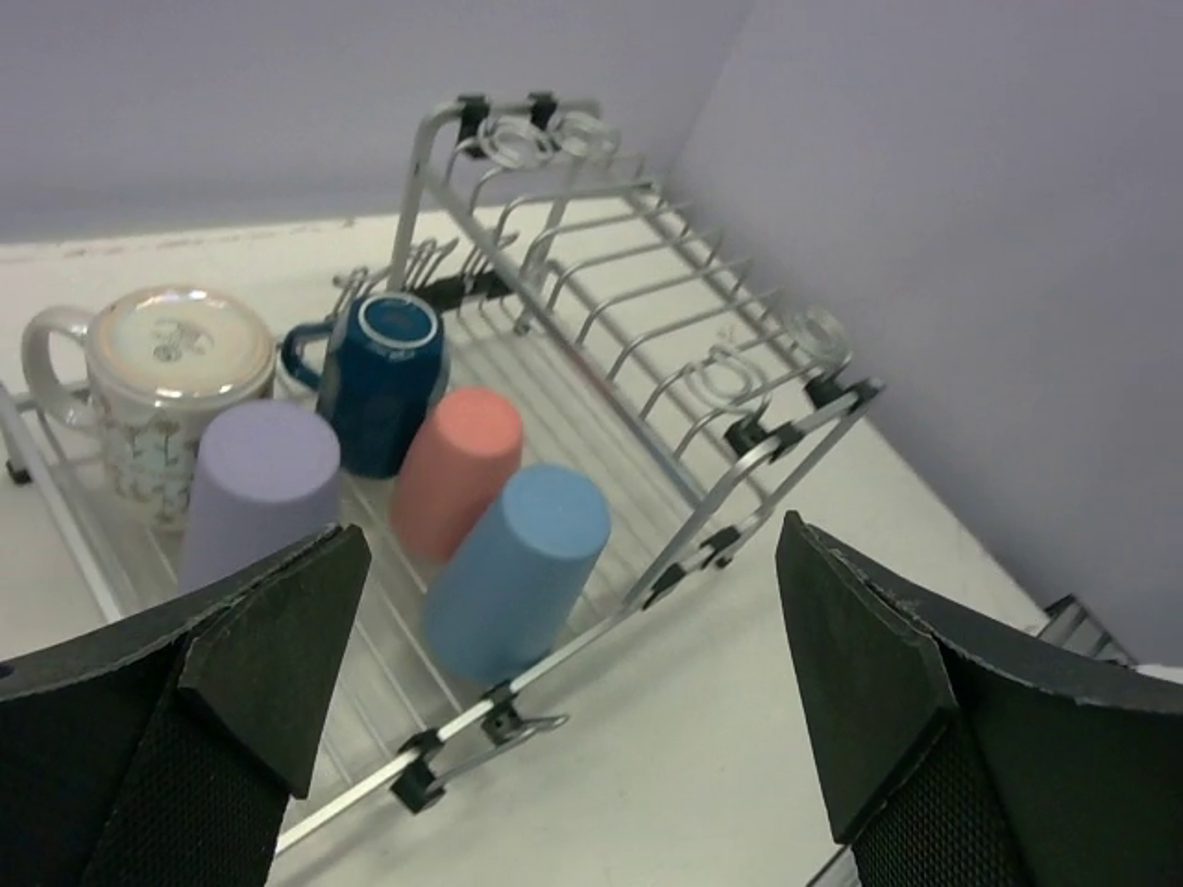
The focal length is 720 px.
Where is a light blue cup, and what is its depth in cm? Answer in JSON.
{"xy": [507, 590], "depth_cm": 37.2}
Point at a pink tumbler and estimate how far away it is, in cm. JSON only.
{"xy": [466, 451], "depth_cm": 40.4}
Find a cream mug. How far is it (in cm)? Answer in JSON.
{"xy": [178, 355], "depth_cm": 35.7}
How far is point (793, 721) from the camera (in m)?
0.553
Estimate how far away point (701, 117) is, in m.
0.979
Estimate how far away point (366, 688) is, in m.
0.446
